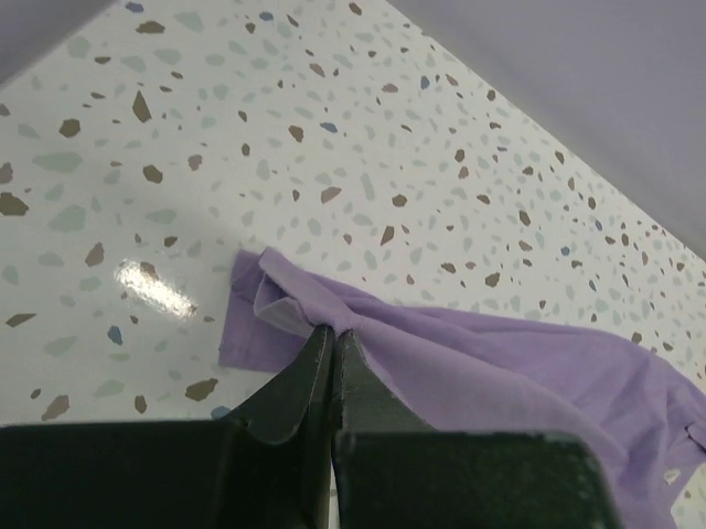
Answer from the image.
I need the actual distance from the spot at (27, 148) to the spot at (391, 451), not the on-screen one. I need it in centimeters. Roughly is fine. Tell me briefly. Straight line: 44 cm.
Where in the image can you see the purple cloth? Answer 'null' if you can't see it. (496, 364)
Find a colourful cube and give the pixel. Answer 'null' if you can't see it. null
